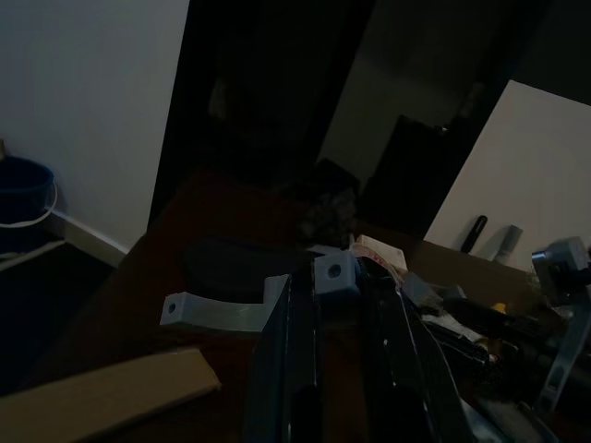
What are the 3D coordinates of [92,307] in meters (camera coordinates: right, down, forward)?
(-0.185, 0.079, 0.331)

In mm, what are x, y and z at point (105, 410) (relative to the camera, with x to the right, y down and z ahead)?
(-128, 126, 244)

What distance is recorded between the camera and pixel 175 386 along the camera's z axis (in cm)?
27.7

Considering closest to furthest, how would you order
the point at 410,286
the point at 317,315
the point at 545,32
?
1. the point at 317,315
2. the point at 410,286
3. the point at 545,32

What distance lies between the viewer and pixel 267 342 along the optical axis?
0.260ft

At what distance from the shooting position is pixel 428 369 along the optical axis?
0.232 feet

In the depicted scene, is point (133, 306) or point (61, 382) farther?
point (133, 306)

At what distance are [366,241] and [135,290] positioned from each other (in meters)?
0.357

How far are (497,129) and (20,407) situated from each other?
97.3 centimetres

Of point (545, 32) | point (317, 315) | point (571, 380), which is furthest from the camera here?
point (545, 32)

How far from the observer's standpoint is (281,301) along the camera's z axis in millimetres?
91

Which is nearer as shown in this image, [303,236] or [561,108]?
[303,236]

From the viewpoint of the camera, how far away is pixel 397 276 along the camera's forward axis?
530 mm

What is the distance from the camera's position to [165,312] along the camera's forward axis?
0.133 meters

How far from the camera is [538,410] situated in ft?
0.831

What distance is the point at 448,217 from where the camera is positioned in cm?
96.6

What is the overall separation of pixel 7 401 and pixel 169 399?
96 mm

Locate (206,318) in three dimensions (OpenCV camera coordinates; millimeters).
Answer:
(-32, 34, 128)

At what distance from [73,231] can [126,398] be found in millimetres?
1324

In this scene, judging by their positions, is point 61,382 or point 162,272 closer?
point 61,382

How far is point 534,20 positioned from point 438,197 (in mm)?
434

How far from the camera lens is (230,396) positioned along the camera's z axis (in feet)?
0.962

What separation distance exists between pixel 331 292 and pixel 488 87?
38.33 inches
